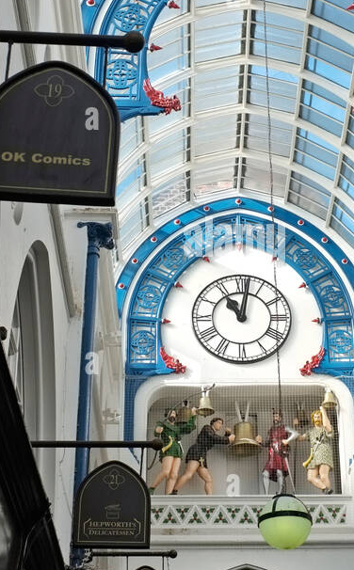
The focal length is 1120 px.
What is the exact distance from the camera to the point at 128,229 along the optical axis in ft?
74.3

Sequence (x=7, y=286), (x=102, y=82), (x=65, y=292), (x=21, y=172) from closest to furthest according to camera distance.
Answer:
(x=21, y=172), (x=7, y=286), (x=65, y=292), (x=102, y=82)

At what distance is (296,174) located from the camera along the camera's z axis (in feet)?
75.7

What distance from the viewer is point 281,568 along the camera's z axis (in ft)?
66.7

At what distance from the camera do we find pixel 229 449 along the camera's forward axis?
22.7 m

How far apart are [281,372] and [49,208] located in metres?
12.2

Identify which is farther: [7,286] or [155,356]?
[155,356]

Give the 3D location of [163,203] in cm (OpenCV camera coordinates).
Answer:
(-28, -172, 2359)

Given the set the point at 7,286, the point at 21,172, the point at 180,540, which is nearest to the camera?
the point at 21,172

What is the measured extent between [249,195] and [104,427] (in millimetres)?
7352

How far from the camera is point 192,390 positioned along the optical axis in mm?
22731

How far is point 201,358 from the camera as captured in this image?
23.0 metres

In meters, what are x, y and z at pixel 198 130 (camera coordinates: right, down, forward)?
(0.43, -3.09, 22.31)

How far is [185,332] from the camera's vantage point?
76.1ft

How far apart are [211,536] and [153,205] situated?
276 inches

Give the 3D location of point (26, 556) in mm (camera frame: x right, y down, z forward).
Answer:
(-1084, 1965, 8144)

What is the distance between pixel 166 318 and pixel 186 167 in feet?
10.4

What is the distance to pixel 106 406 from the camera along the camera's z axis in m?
19.5

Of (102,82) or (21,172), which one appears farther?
(102,82)

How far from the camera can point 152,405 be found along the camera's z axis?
74.9 feet

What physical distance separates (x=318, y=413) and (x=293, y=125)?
5705 mm

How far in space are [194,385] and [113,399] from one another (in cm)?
226

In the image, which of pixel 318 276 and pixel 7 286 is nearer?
pixel 7 286
